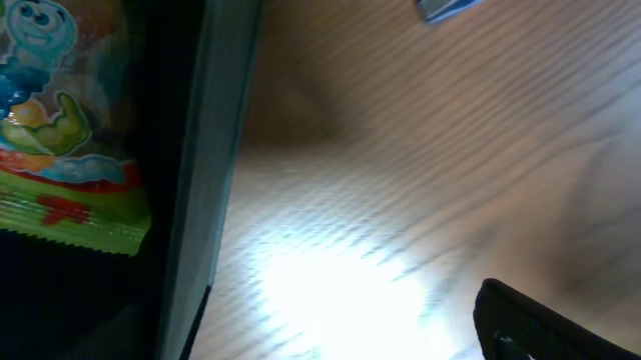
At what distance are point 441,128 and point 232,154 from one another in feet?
0.333

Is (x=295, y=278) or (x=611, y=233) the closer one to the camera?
(x=295, y=278)

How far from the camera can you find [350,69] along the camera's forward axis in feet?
0.489

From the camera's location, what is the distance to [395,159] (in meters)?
0.160

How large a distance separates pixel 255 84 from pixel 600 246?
218 mm

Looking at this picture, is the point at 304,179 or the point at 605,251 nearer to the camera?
the point at 304,179

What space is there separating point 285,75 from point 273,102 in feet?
0.043

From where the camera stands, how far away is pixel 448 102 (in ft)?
0.526

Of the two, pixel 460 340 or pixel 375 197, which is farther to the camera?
pixel 460 340

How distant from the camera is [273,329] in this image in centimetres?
16.5

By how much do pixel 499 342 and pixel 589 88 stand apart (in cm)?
16.1

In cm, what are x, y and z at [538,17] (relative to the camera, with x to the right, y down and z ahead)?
(10.7, -8.2, 16.1)

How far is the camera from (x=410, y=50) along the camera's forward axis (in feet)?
0.500

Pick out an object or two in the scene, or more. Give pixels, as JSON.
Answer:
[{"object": "candy packet", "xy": [60, 130]}, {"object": "box wall", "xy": [216, 150]}]

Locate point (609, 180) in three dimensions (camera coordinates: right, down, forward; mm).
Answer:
(165, 0, 185)

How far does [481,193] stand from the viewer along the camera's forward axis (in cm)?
17.2

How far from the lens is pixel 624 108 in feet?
0.586

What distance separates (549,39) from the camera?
0.164 m
